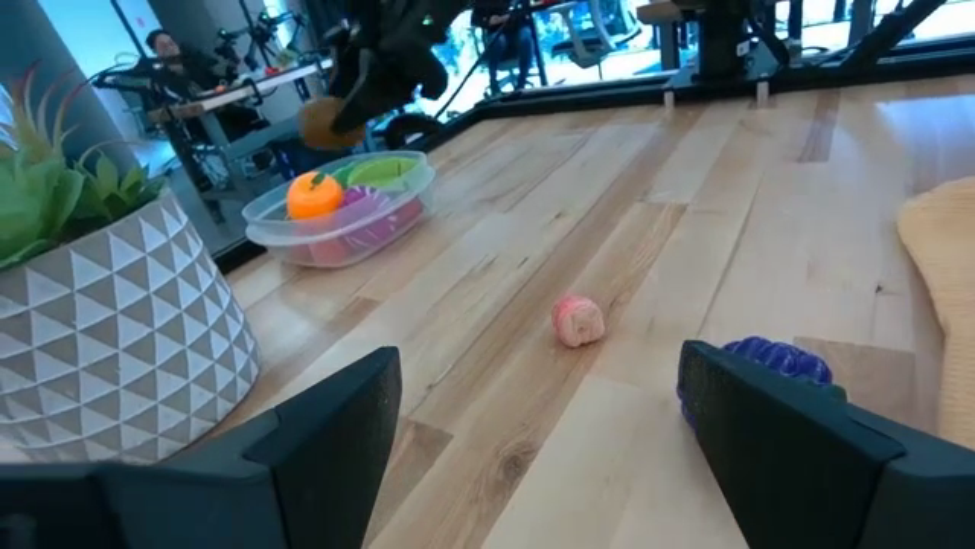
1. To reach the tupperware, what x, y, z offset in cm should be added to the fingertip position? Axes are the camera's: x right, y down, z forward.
-14.9, -5.2, 31.3
